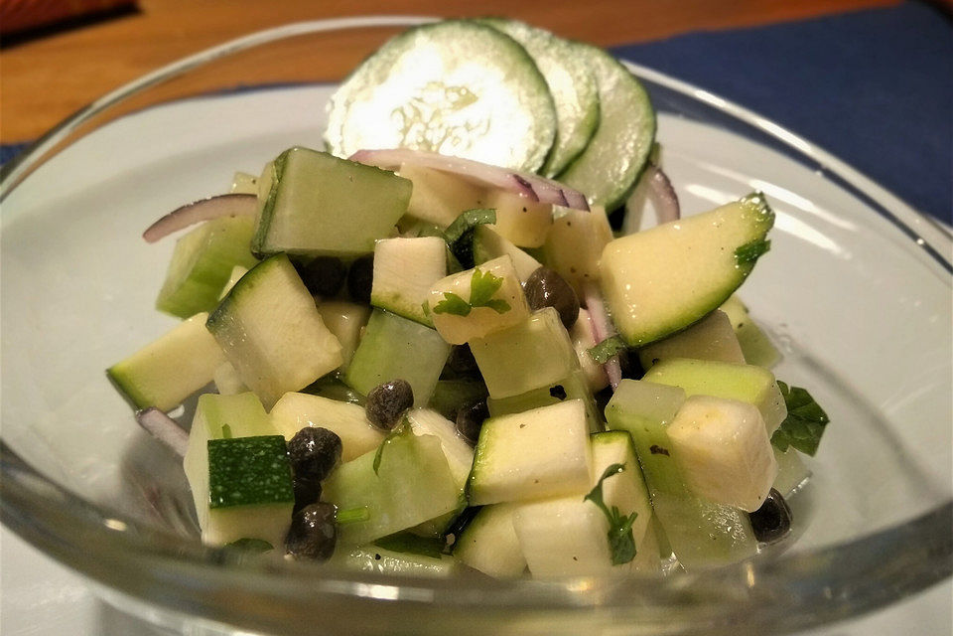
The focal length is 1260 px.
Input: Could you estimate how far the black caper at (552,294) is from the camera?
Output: 199 mm
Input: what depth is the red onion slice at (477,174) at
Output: 210 mm
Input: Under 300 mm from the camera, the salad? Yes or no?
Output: yes
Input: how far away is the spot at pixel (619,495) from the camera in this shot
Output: 172 mm
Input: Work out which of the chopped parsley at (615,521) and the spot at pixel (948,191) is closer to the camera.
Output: the chopped parsley at (615,521)
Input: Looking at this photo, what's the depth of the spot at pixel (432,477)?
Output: 179 mm
